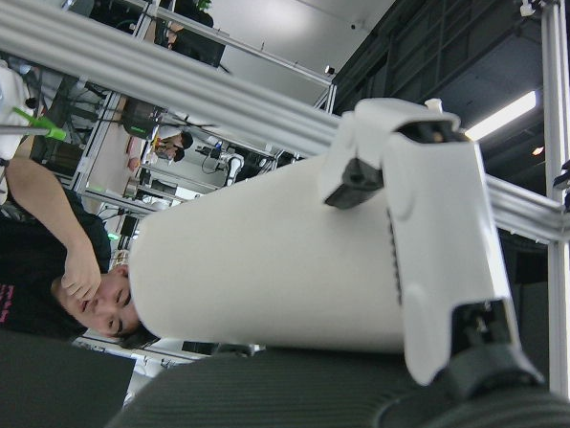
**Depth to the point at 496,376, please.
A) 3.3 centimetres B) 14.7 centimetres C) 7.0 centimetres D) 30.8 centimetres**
C)

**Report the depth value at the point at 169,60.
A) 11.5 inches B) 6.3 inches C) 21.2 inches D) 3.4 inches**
C)

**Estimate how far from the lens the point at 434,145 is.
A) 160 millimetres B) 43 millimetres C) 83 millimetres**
C)

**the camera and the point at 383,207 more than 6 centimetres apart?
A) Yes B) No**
A)

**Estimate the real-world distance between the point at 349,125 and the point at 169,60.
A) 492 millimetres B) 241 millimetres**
A)

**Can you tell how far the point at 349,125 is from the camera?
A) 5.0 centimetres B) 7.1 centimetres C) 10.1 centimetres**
C)

